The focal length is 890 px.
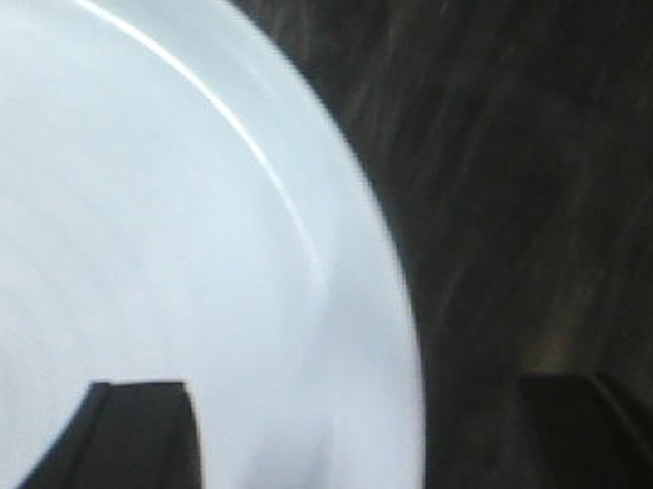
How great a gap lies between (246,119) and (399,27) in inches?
1.42

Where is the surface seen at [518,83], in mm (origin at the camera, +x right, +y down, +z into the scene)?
(38, -32, 175)

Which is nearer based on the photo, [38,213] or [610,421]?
[610,421]

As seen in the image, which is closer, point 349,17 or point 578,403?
point 578,403

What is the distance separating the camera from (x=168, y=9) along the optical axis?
0.566 feet

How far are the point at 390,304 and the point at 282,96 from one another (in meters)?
0.044

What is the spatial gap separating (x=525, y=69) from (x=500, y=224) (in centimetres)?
3.1

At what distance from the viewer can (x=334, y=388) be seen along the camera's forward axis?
0.170 meters

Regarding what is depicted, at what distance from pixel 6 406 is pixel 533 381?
0.362ft

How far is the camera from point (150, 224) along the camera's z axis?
6.88 inches

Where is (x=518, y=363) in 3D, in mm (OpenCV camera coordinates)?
(37, 23, 172)

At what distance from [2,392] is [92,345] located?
19 millimetres

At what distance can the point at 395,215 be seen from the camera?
17.6cm

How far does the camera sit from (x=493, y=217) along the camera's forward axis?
0.569 ft

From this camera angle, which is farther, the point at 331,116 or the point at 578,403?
the point at 331,116

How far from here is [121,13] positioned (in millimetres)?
175

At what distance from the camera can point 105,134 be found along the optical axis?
0.176m

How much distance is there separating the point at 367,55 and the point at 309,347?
59 mm

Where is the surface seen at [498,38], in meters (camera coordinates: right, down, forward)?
(0.034, -0.041, 0.176)

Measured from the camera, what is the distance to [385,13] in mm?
178

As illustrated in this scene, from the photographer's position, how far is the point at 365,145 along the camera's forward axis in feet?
0.582
